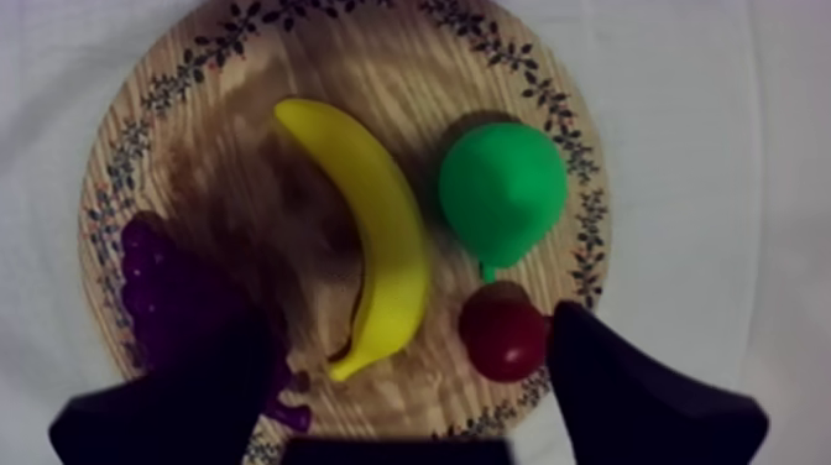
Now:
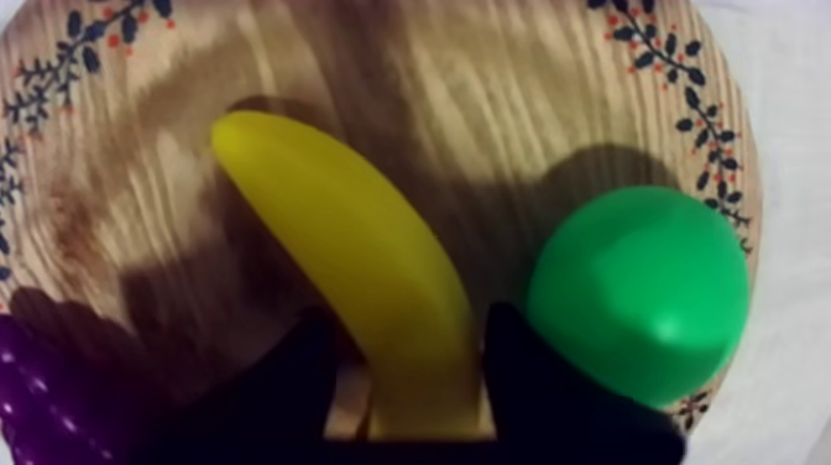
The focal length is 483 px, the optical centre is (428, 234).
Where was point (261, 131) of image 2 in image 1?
[297, 106]
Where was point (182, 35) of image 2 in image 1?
[250, 63]
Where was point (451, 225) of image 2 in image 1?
[396, 160]
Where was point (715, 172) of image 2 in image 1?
[556, 119]
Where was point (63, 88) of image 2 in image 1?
[181, 90]
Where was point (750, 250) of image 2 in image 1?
[598, 168]
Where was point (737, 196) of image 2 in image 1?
[577, 133]
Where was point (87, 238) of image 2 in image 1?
[188, 178]
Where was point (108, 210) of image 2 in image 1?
[203, 160]
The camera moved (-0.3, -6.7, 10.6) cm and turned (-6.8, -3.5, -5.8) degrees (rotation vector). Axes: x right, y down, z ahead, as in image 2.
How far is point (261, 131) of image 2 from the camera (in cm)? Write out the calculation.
In image 1: (297, 106)
Lens distortion: too large to triangulate
Estimated depth ≈ 10.1 cm
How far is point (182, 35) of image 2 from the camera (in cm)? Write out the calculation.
In image 1: (250, 63)
Lens distortion: too large to triangulate
Estimated depth ≈ 10.2 cm
